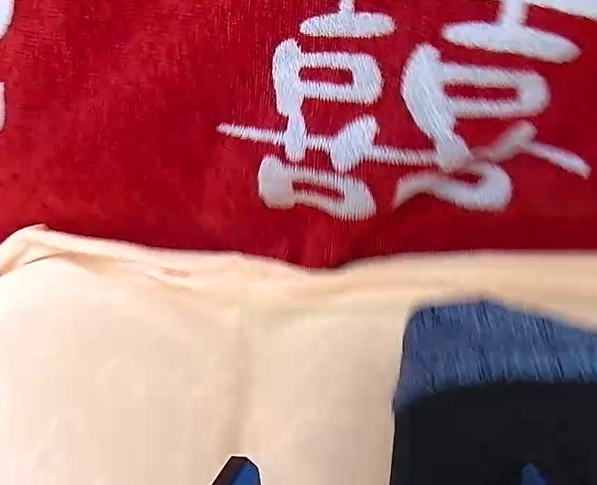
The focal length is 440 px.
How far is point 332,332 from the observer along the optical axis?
0.239 metres

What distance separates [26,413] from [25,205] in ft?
0.463

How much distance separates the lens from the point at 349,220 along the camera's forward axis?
22.3 cm

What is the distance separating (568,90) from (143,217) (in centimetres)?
24.4

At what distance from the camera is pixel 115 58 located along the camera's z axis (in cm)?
21.0

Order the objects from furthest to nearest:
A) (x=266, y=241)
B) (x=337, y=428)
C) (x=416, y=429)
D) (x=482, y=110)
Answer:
(x=266, y=241)
(x=337, y=428)
(x=482, y=110)
(x=416, y=429)

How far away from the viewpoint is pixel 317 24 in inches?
7.28

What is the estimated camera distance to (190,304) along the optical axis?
10.77 inches

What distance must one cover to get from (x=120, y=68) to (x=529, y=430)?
251 mm

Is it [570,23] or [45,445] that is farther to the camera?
[45,445]

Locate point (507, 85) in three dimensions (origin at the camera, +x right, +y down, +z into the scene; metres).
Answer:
(0.080, -0.069, 0.158)

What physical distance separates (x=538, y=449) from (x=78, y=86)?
0.278 metres

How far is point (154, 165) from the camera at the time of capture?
24.6 cm

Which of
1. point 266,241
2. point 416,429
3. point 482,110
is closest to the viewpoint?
point 416,429

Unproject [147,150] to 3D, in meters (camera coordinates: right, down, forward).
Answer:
(-0.087, -0.055, 0.240)

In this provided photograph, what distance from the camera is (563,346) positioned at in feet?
0.449

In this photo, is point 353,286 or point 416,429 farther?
point 353,286

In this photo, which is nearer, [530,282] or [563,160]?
[563,160]

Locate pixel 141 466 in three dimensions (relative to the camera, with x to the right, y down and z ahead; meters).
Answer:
(-0.094, 0.117, 0.213)

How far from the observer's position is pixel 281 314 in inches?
10.05

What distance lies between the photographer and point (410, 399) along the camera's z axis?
141 mm

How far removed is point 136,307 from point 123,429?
0.261 feet

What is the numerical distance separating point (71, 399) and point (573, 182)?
30.9cm
